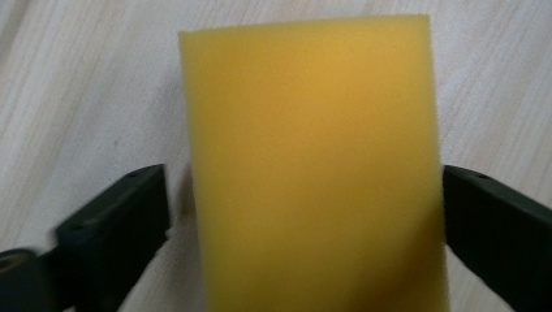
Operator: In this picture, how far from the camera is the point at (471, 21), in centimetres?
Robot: 11.1 centimetres
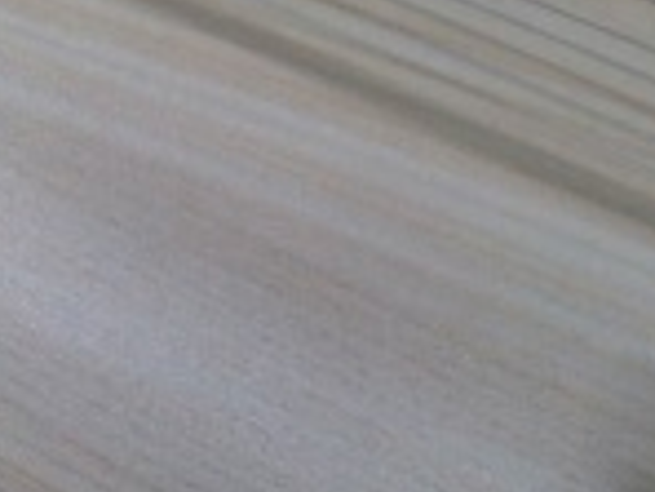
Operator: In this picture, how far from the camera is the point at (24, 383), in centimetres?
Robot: 10.4 centimetres
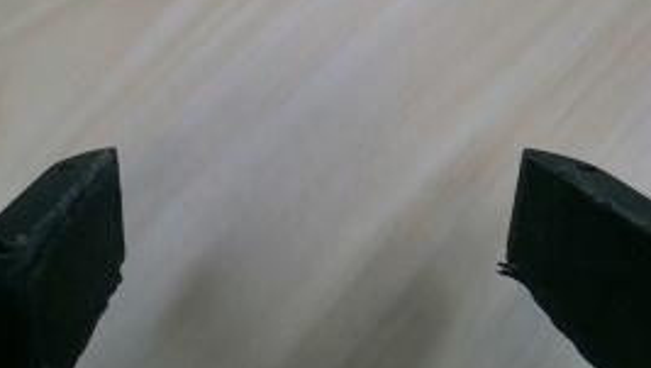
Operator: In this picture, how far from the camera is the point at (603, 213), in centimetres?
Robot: 8.0 centimetres
